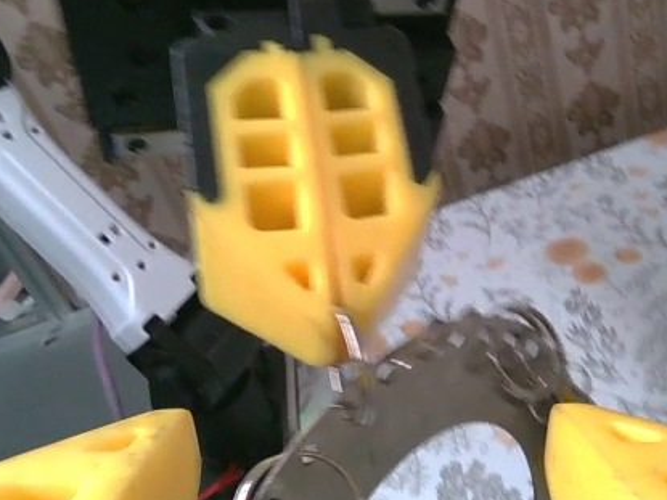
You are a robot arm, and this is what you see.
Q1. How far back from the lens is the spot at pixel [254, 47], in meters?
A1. I'd say 0.135 meters.

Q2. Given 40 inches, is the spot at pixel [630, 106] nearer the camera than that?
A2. Yep.

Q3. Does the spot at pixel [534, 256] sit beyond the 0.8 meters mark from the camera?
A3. Nope.

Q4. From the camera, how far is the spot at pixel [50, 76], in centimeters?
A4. The camera is 66.7 centimeters from the spot at pixel [50, 76].

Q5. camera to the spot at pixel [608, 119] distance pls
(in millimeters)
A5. I'd estimate 755 millimeters.

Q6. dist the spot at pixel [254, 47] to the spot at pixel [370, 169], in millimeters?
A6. They're about 38 millimeters apart.

